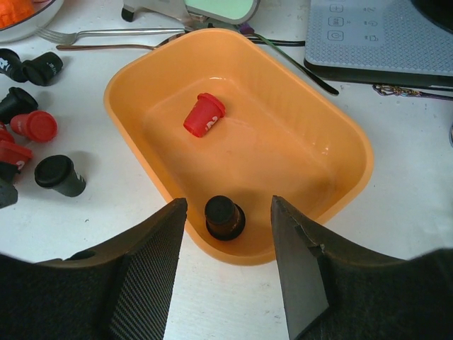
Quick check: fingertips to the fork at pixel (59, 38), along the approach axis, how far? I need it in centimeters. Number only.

35.1

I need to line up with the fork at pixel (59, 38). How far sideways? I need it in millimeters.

left 259

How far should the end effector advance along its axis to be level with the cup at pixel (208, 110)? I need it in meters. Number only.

0.162

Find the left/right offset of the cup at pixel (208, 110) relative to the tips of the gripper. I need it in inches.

left 0.6

